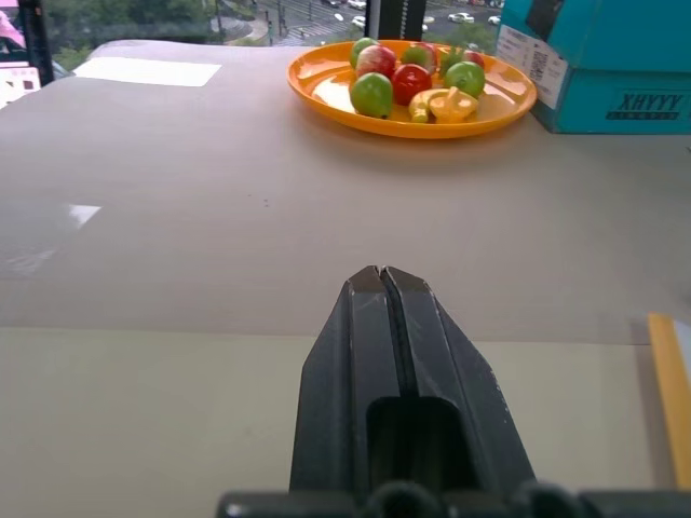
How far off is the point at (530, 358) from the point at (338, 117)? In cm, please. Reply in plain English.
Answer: Just about 21.9 cm.
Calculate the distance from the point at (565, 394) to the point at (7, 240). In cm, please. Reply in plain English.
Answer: Around 26.0 cm, point to point.
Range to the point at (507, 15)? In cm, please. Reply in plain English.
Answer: I'd say 42.0 cm.
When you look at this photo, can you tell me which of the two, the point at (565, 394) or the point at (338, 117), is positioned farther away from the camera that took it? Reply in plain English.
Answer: The point at (338, 117) is further.
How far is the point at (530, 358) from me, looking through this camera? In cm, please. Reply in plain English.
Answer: Maybe 16.1 cm.
